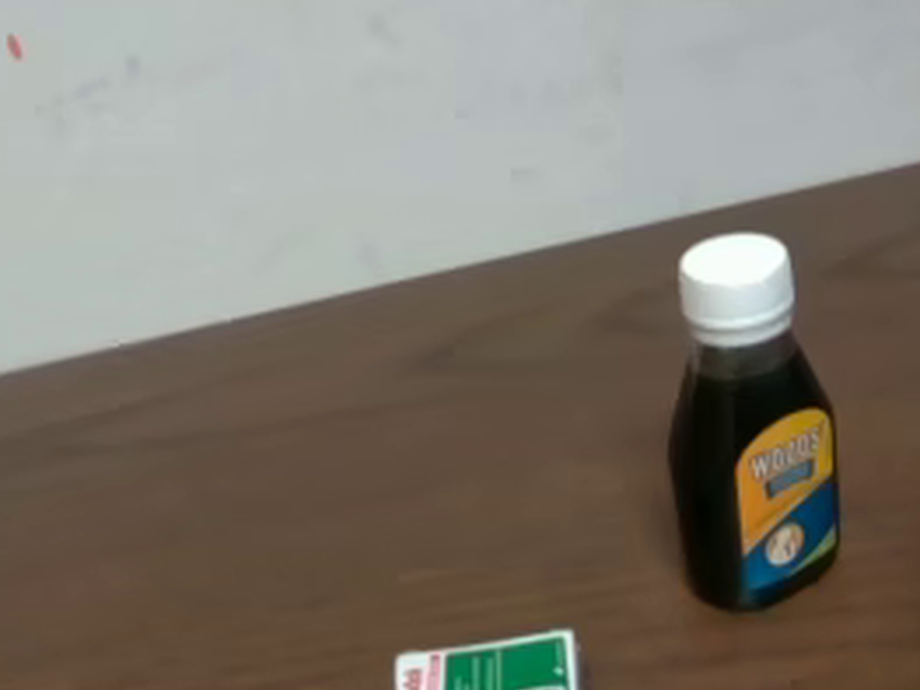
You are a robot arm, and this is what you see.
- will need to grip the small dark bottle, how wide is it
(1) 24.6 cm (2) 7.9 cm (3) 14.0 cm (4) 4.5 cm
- (4) 4.5 cm
